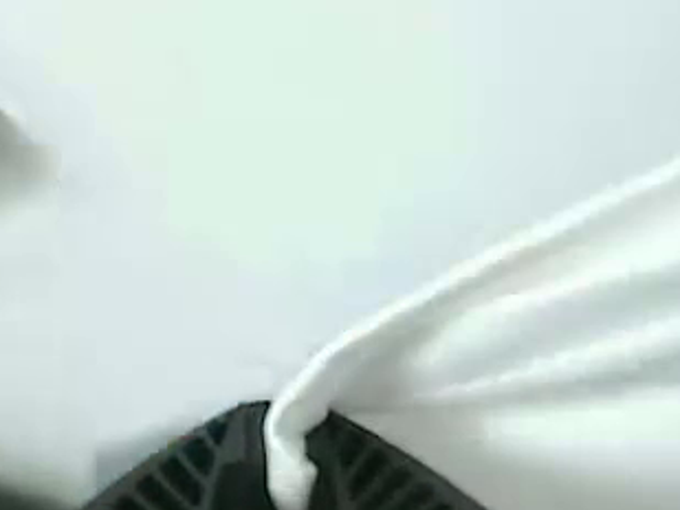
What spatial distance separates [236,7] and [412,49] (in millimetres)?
89

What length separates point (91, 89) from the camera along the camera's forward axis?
0.539 meters

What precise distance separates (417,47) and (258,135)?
10.5 centimetres

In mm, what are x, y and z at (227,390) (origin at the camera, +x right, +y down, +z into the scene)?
(-80, 97, 710)

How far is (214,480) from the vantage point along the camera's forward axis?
0.113 m

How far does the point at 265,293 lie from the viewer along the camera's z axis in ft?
2.071

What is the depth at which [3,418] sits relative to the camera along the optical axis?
77.9 cm

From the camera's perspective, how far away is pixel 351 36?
1.607ft

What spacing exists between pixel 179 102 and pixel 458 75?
5.97 inches

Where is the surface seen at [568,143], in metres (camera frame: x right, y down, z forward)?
(0.119, -0.058, 0.515)

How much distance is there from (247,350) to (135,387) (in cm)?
10.6

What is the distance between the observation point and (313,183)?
559 mm

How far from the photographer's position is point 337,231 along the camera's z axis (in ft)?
1.908

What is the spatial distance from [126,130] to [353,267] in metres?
0.155

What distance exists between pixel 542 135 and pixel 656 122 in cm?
5.6

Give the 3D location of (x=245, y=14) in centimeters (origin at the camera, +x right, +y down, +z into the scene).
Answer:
(-4.7, -11.9, 49.1)

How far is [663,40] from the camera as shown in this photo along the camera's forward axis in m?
0.469

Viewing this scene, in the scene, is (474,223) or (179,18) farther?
(474,223)

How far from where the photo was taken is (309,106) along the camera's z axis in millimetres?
523
